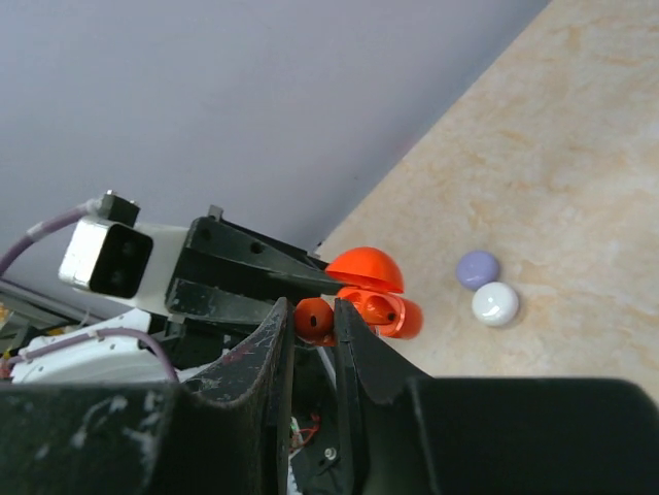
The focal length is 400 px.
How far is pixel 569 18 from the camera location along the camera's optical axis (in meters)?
0.595

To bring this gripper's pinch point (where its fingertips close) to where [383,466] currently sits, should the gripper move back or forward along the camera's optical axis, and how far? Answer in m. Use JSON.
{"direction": "back", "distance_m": 0.094}

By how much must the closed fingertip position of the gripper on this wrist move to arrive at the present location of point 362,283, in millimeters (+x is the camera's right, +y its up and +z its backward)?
(20, 4, -52)

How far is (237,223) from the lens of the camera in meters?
0.736

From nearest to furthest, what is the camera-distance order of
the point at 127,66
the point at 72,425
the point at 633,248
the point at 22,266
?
the point at 72,425
the point at 633,248
the point at 127,66
the point at 22,266

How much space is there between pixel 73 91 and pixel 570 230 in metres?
0.647

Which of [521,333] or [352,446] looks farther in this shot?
[521,333]

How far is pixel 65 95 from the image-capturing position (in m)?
0.537

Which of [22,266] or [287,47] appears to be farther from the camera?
[22,266]

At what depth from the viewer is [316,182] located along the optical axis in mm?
746

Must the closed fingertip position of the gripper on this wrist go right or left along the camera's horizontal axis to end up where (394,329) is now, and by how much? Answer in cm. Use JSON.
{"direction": "right", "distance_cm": 3.4}

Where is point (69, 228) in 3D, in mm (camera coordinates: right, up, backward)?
(-412, 36, -633)

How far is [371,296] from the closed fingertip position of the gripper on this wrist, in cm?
5.1

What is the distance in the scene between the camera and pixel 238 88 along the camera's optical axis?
61.0 cm

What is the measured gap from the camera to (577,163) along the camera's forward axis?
472 mm

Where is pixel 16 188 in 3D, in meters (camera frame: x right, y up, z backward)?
(-0.456, 0.091, -0.583)

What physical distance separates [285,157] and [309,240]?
185mm

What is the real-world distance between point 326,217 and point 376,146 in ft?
0.534

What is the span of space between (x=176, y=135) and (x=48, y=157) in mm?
179

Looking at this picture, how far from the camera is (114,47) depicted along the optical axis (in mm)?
527

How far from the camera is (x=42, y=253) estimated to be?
0.642m

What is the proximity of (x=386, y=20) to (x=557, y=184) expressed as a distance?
37.3 cm

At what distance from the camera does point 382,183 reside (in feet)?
2.297

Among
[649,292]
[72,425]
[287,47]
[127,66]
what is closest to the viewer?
[72,425]

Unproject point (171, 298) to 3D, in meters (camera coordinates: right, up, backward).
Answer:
(-0.093, -0.028, -0.238)

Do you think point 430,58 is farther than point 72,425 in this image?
Yes

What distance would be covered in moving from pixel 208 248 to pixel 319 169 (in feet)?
1.679
